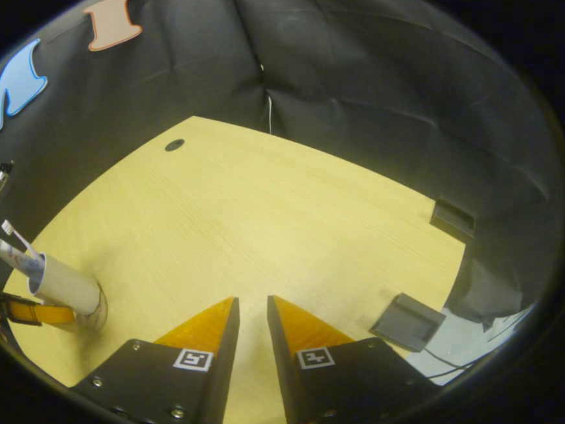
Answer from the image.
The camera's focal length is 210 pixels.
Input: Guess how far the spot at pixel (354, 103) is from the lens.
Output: 51.8 cm.
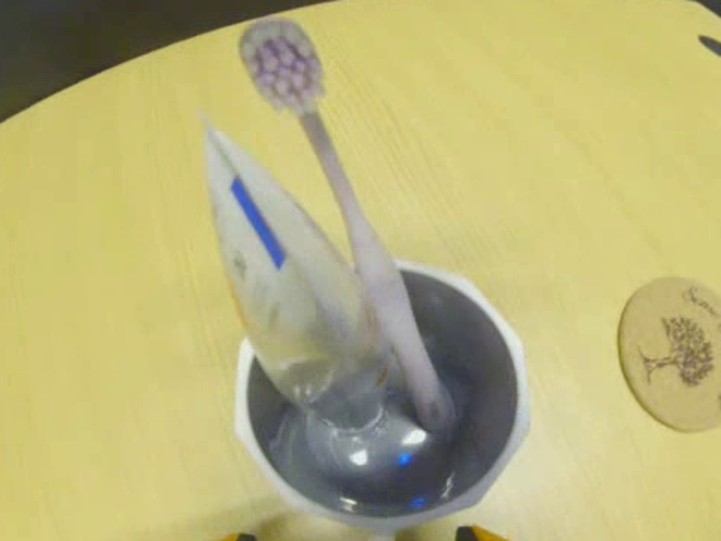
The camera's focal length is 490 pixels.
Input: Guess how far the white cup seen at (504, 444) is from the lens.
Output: 13.1 cm.
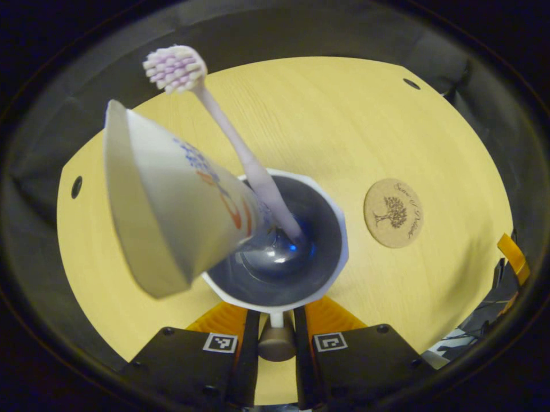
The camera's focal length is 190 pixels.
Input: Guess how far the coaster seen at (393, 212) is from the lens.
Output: 21.5 cm.
